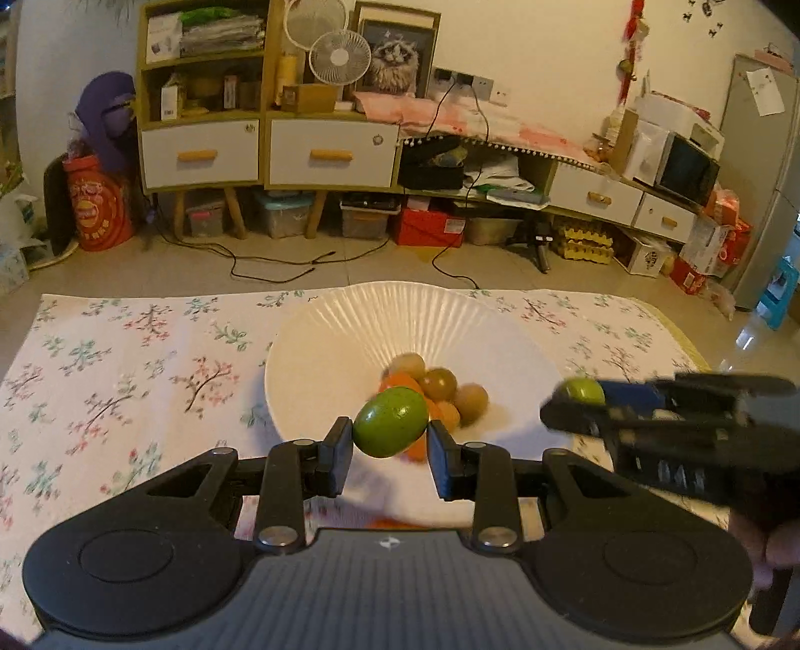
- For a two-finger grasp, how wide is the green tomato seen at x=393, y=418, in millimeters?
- 34 millimeters.
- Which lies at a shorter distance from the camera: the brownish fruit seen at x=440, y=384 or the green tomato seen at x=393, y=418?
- The green tomato.
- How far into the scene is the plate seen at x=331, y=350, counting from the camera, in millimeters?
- 271 millimeters.
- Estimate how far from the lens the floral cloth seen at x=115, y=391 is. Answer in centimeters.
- 23.5 centimeters.
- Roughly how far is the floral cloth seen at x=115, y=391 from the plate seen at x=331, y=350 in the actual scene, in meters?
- 0.181 meters.
